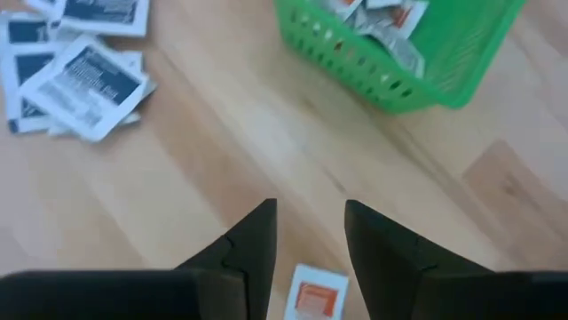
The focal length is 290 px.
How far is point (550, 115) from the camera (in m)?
0.199
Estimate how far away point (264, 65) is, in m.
0.183
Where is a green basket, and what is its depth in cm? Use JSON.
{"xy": [462, 29], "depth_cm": 18.0}
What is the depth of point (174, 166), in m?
0.164
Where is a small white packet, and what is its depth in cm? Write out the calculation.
Position in the image: (318, 289)
Edges: (290, 291), (344, 302)
Span in pixels = sqrt((344 - 290)^2 + (302 - 291)^2) = 55 px
Physical span: about 3.1 cm
Depth = focal length * physical span / span in pixels = 290 * 3.1 / 55 = 16.3 cm
